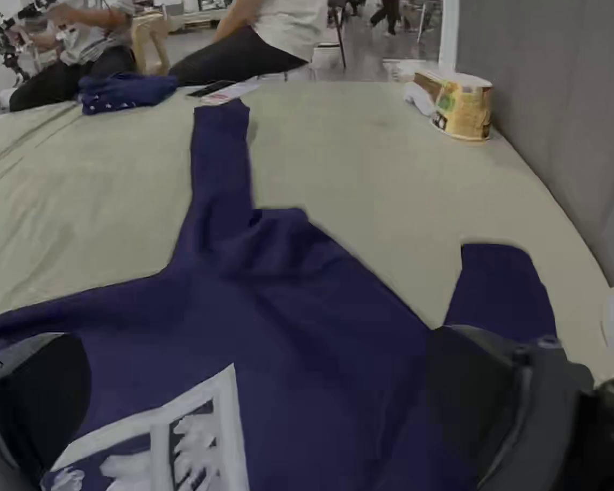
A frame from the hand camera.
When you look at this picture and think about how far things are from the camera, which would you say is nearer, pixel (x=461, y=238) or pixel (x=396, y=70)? pixel (x=461, y=238)
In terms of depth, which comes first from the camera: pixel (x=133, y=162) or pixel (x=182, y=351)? pixel (x=182, y=351)
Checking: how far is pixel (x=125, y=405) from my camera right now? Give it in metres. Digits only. 0.199
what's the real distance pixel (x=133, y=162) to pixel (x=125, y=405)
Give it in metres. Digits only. 0.410
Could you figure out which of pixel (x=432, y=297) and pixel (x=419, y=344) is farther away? pixel (x=432, y=297)
